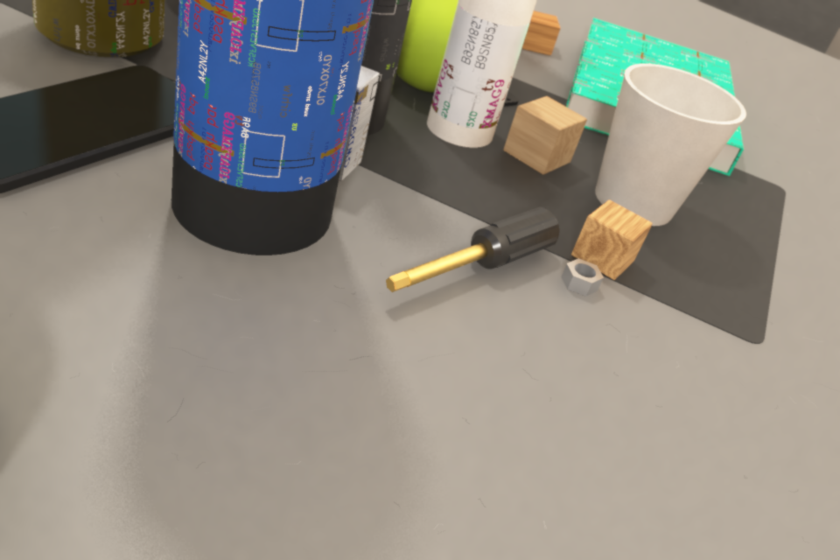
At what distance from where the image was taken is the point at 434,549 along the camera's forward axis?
29.9cm

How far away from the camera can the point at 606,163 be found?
1.720 ft

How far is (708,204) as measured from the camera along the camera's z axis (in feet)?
1.878

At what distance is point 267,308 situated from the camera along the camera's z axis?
0.381m

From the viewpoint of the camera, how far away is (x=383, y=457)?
12.89 inches

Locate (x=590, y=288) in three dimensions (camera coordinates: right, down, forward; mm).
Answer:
(96, 5, 446)

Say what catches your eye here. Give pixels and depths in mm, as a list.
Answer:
- cube [542,33]: 723 mm
- nut [582,277]: 445 mm

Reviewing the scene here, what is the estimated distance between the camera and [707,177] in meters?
0.608

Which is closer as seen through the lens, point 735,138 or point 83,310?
point 83,310

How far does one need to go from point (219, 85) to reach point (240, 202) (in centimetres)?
6.0

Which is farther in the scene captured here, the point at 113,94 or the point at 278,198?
the point at 113,94

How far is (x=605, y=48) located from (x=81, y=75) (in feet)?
1.443

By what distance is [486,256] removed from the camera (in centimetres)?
43.7

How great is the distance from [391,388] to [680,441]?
5.51 inches

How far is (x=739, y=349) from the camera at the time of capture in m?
0.443

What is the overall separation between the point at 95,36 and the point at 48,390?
0.298 m

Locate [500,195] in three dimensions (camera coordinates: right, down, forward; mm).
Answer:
(52, -55, 514)

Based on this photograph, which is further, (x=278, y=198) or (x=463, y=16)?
(x=463, y=16)
